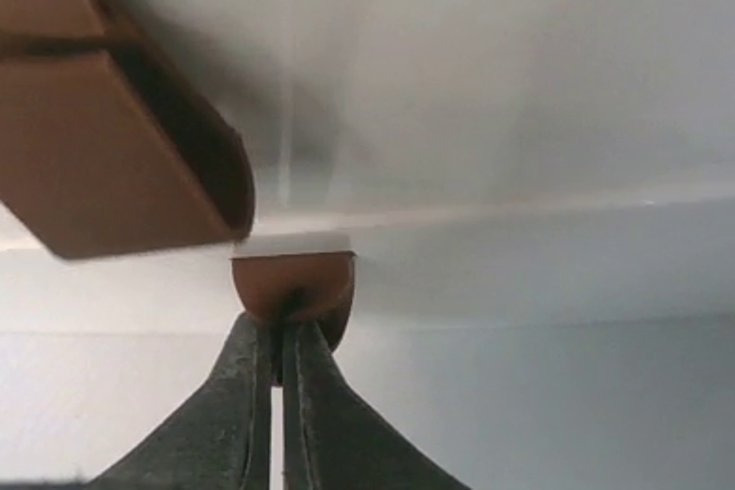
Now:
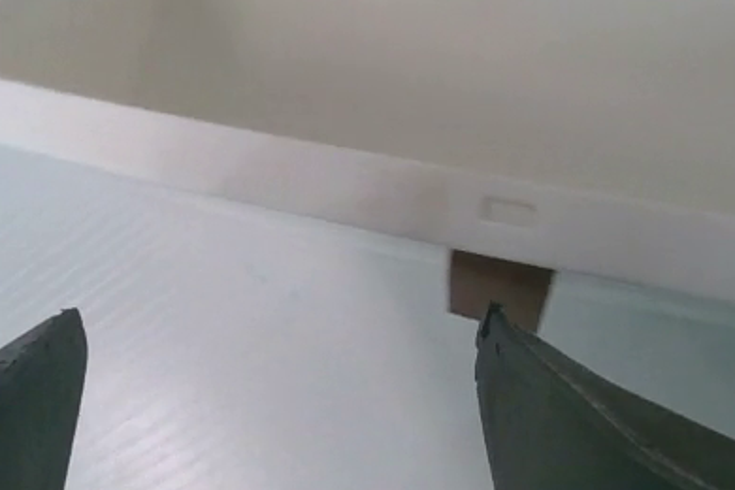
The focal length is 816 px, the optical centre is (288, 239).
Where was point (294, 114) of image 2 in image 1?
out of view
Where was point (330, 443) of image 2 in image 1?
out of view
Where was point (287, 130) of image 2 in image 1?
out of view
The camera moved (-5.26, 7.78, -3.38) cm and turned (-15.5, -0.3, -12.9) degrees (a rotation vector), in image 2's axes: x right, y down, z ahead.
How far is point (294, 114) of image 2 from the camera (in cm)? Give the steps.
Match in image 1: out of view, so can't triangulate
Estimated depth: about 23.1 cm
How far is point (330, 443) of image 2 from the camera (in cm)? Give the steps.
Match in image 1: out of view, so can't triangulate
Estimated depth: about 21.8 cm
